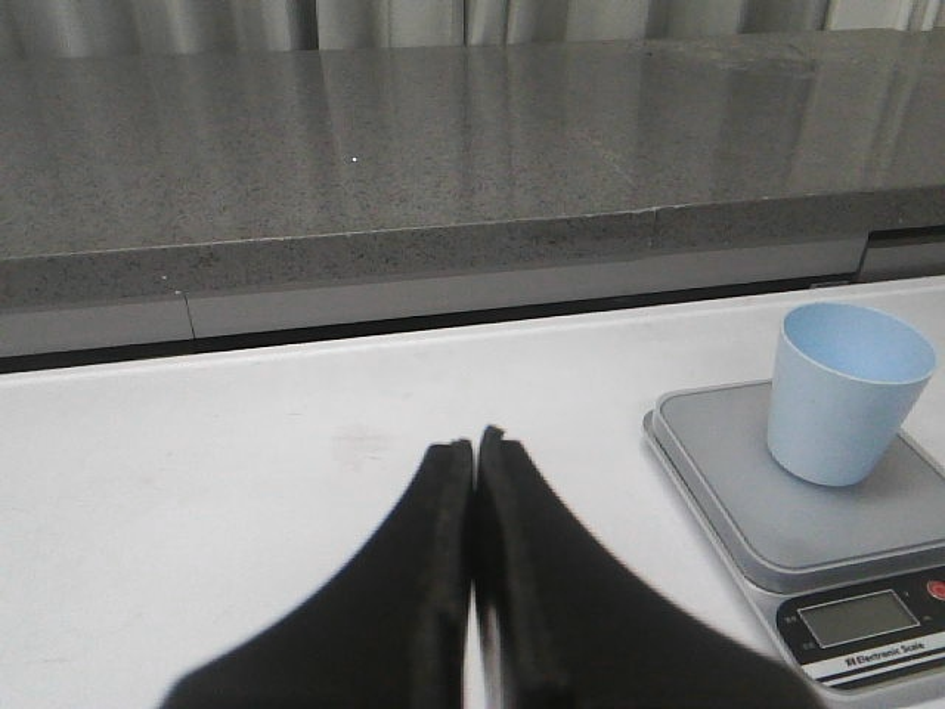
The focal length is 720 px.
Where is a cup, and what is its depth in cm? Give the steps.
Position in the image: (829, 372)
Opposite edges: (827, 485), (866, 308)
Span in the image = sqrt((866 - 827)^2 + (485 - 308)^2) = 181 px
Physical span ≈ 9.9 cm
Distance from the camera = focal length * physical span / span in the image = 720 * 9.9 / 181 = 39.4 cm
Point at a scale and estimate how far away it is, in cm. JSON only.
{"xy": [837, 567], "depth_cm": 36.5}
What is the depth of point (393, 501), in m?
0.446
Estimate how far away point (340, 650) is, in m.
0.064
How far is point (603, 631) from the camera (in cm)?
6.7
